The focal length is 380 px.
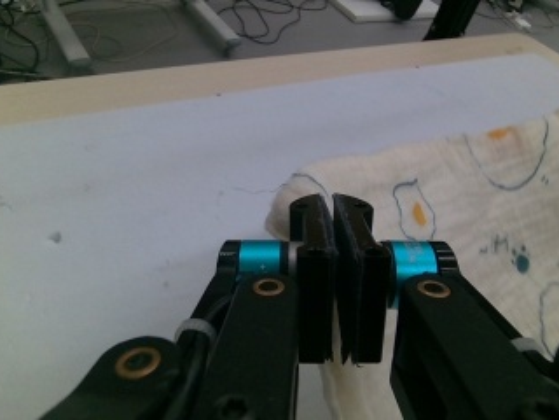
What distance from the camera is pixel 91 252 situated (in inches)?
7.07

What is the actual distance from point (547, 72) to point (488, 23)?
7.917 ft

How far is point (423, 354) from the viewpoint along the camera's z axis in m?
0.06

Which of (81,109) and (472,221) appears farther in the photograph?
(81,109)

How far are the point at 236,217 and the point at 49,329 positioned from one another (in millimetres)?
97

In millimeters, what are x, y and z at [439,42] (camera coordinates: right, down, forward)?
(195, -203, 453)

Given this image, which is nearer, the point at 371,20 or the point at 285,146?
the point at 285,146

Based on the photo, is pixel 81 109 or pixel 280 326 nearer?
pixel 280 326

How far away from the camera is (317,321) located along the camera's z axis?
81 millimetres

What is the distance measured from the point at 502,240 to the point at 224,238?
0.476ft

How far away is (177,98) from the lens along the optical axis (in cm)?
27.6

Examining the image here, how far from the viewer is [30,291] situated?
163 mm

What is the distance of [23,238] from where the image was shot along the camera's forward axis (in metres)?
0.18

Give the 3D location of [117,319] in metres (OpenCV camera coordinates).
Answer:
(-0.068, 0.046, 0.161)

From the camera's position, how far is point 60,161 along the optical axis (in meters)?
0.21

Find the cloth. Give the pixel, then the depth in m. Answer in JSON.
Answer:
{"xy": [531, 191], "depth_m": 0.211}

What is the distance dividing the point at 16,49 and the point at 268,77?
1.48 meters

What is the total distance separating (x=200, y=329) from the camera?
0.07 meters
